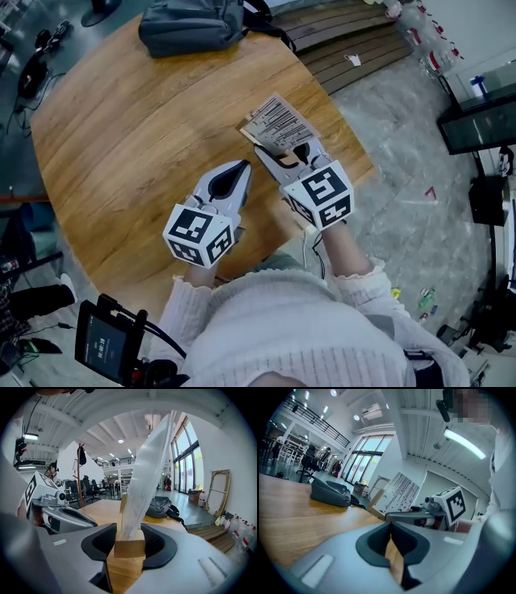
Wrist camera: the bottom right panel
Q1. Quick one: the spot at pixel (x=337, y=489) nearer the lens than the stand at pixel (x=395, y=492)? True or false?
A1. False

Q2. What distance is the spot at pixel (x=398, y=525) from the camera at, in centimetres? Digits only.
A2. 8.6

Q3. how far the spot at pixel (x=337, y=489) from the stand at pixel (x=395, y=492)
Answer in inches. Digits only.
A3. 26.1

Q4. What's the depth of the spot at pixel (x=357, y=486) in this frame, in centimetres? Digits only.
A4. 270.4

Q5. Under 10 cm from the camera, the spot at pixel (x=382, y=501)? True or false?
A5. False

